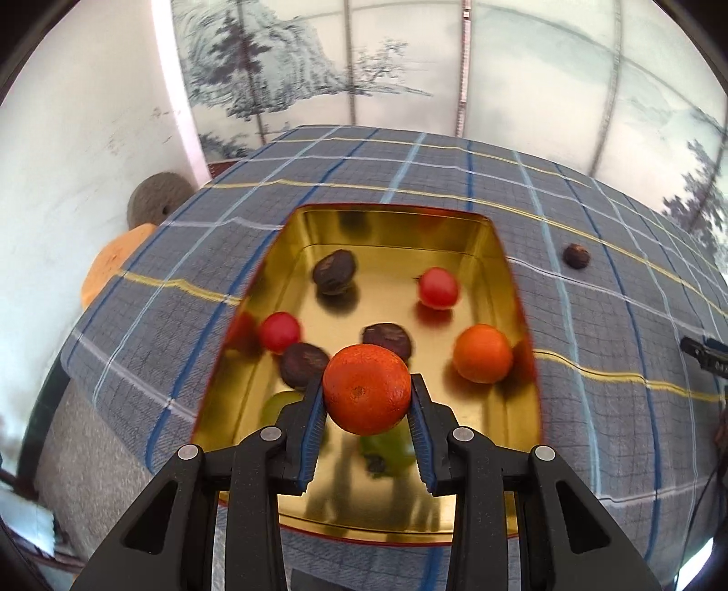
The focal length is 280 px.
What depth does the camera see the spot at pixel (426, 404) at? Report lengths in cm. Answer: It's about 9.0 cm away.
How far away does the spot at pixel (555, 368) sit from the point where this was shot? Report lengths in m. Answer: It's about 0.166 m away.
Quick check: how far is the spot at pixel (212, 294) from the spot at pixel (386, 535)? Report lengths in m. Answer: I'd say 0.244 m.
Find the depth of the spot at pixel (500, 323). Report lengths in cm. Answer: Roughly 18.5 cm from the viewpoint.
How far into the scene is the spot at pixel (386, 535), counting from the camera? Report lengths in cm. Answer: Maybe 11.9 cm.
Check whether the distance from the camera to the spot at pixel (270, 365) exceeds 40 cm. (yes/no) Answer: no
